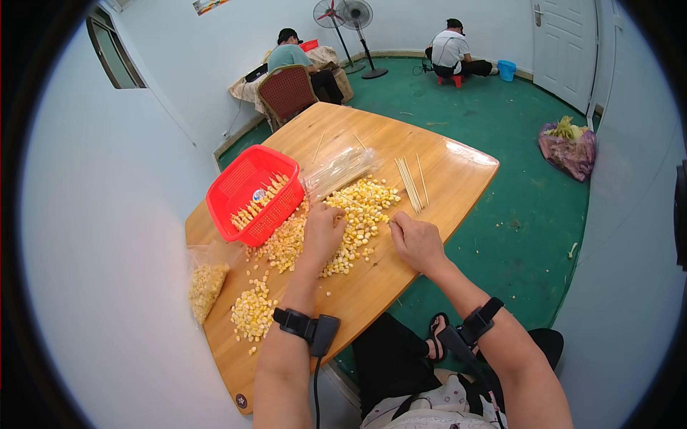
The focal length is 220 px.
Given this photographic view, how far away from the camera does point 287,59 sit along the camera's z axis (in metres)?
1.439

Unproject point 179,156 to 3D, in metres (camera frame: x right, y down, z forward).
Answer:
(-1.773, -0.600, 1.601)

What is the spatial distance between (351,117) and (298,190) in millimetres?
340

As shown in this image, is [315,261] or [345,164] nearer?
[315,261]

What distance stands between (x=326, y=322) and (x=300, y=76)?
5.420ft

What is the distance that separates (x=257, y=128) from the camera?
2.816 m

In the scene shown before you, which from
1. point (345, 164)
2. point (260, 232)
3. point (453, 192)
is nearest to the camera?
point (453, 192)

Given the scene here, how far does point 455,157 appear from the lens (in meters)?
0.451

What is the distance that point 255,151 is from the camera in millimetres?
599

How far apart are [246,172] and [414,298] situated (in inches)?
35.87

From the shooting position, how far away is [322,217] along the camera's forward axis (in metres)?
0.359

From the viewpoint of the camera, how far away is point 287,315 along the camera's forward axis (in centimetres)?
28.8

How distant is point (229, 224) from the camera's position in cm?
51.3

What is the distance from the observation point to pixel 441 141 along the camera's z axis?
496 millimetres

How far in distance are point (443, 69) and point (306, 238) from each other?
2419 millimetres

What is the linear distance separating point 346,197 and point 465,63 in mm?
2502

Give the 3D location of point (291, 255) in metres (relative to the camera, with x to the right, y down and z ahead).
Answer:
(-0.133, 0.079, 0.423)

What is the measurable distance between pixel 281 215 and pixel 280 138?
0.427 meters

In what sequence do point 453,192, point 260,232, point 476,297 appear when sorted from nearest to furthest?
point 476,297 < point 453,192 < point 260,232

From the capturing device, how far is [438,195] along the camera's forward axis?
412 mm

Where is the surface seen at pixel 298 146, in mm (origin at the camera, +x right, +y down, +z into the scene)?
(-195, -229, 681)

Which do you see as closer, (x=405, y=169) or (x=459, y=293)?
(x=459, y=293)

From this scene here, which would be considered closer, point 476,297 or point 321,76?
point 476,297
